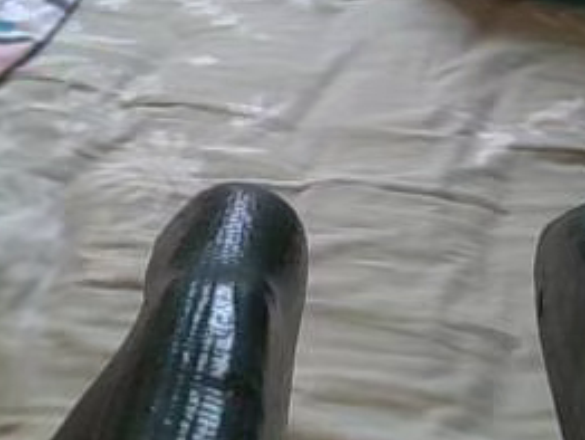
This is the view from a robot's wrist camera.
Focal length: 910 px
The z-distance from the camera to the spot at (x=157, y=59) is 29.9 in.
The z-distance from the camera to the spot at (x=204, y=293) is 3.1 in.
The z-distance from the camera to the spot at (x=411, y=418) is 18.6 in.
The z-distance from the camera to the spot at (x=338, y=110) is 28.3 in.
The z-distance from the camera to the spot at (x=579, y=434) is 3.5 in.
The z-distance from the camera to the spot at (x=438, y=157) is 26.5 in.
